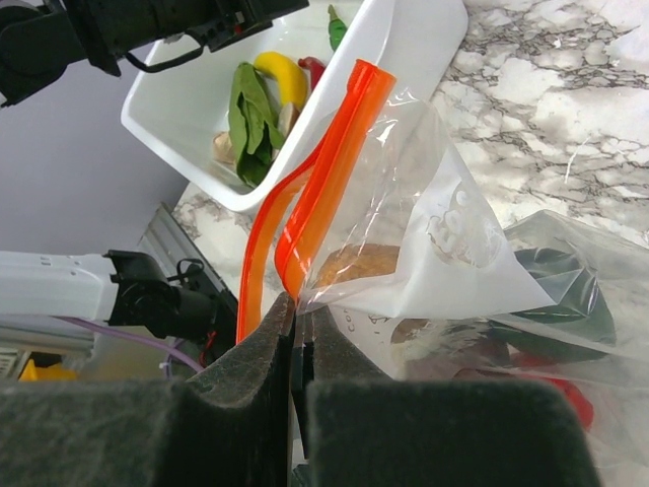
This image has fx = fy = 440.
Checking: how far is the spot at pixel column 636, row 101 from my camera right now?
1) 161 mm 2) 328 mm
2
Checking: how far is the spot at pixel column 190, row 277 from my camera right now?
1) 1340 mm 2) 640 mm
2
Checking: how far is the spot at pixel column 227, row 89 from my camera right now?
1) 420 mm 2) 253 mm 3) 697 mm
3
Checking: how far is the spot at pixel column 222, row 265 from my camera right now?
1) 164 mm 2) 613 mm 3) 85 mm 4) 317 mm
2
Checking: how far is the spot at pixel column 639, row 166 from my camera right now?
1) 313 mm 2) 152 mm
1
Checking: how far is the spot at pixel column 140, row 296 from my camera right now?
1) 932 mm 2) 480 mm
2
